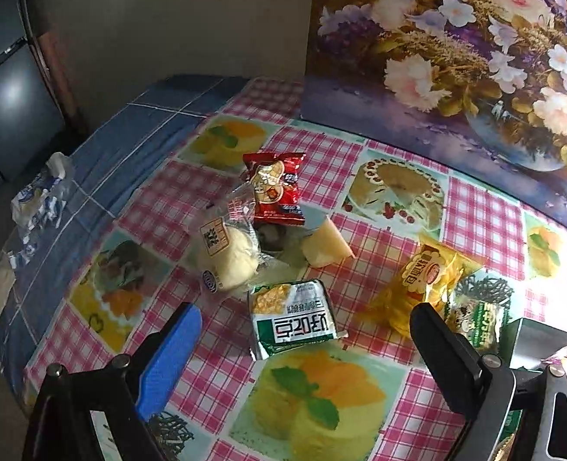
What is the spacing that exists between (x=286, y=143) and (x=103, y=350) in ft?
1.107

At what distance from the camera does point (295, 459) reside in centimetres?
15.3

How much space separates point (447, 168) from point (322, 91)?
20.4 cm

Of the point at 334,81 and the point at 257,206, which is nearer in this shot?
the point at 257,206

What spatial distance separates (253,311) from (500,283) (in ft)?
0.832

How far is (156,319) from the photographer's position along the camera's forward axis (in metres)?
0.229

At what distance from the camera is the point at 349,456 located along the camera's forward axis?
15.0 centimetres

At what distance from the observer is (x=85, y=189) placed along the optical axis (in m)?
0.348

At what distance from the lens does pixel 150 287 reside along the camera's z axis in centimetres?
24.8

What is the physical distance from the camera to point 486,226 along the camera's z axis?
25.0 cm

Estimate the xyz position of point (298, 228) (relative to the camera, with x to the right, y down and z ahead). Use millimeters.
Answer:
(16, -2, 273)

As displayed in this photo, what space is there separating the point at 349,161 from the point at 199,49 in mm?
448

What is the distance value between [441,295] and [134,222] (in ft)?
1.121

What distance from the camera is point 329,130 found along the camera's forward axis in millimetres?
359

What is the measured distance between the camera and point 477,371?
0.056 meters

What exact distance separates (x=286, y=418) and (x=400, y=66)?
0.389 m

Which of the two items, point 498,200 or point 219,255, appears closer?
point 219,255

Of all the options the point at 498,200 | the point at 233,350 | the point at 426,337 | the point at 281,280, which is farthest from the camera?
the point at 498,200

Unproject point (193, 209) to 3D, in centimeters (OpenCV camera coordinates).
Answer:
(-10.5, -2.4, 29.8)

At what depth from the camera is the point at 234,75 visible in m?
0.493

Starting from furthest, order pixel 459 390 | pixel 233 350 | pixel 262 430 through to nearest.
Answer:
pixel 233 350, pixel 262 430, pixel 459 390

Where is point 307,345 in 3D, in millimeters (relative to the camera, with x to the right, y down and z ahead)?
(19, 96, 208)

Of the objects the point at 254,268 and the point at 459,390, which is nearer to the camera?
the point at 459,390
